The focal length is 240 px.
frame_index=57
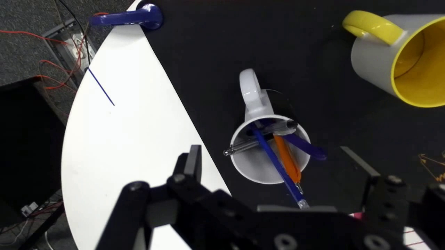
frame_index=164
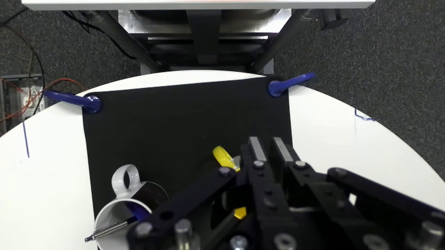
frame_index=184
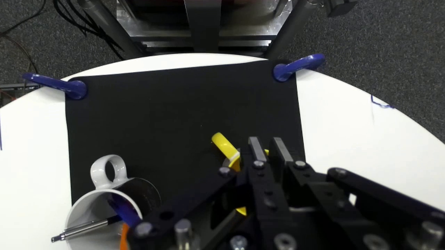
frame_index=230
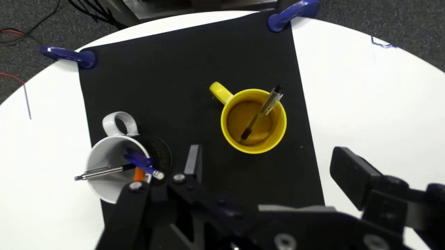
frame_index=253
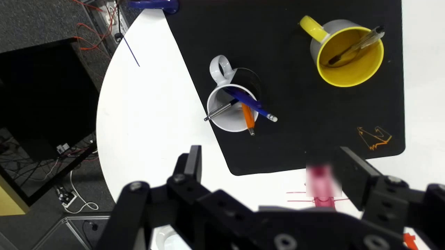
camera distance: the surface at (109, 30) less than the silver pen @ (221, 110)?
no
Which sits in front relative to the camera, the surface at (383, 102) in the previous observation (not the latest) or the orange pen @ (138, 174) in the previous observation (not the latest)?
orange pen @ (138, 174) in the previous observation (not the latest)
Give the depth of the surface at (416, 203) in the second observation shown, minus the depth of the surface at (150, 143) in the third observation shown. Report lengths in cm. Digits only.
-28.2
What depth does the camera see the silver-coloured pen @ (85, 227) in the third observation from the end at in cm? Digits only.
27.6
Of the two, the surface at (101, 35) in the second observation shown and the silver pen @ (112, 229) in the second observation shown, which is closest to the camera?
silver pen @ (112, 229) in the second observation shown
